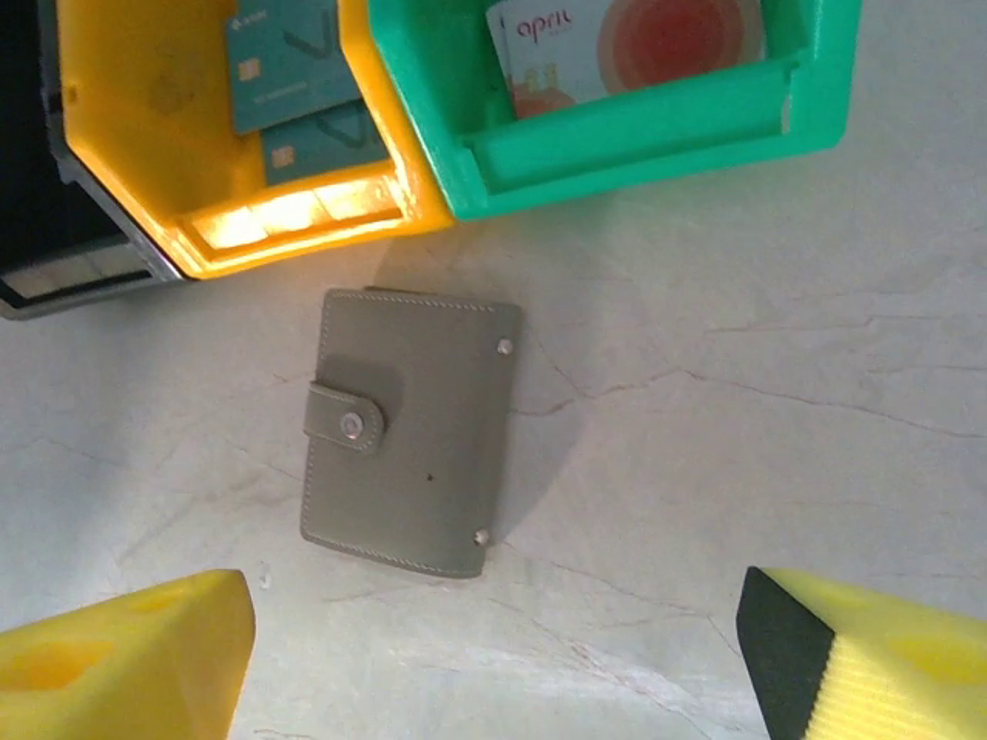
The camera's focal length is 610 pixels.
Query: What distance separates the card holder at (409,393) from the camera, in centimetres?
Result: 22.8 centimetres
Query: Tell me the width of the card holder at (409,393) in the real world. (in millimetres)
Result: 81 millimetres
